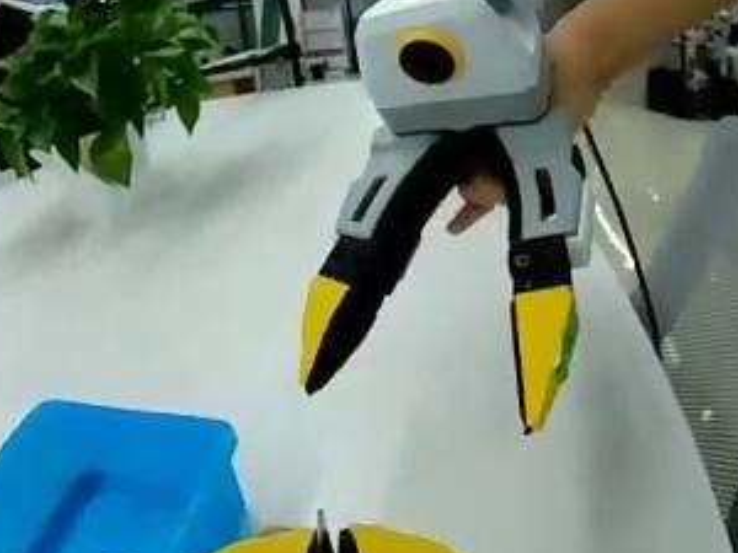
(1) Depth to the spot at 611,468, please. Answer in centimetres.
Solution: 23.4cm
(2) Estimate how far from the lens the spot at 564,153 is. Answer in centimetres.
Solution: 19.7cm
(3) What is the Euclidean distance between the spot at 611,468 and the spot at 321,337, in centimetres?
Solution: 16.4cm
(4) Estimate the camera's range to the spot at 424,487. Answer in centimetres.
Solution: 24.0cm
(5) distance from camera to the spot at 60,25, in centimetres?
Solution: 55.3cm
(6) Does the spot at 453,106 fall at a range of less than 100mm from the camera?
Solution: No
